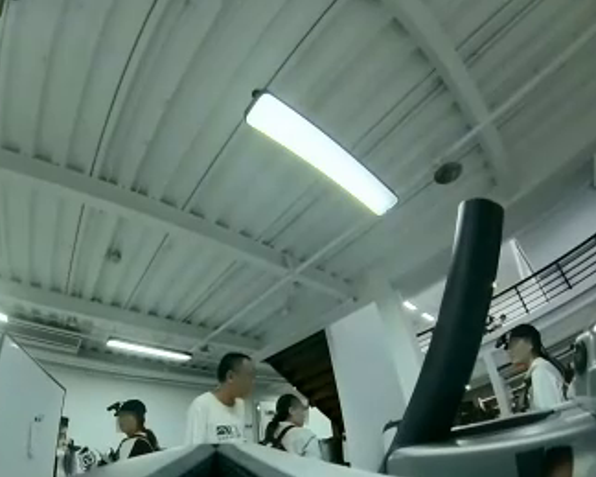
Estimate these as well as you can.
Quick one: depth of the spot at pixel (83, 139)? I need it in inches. 55.1 in.
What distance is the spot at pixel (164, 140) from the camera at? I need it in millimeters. It's roughly 1611 mm from the lens.
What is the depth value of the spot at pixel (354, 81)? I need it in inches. It's about 65.4 in away.
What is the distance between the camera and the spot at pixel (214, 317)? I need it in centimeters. Somewhere near 327.4 cm.
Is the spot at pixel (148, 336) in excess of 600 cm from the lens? No
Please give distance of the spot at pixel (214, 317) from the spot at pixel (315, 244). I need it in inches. Straight line: 64.5 in.
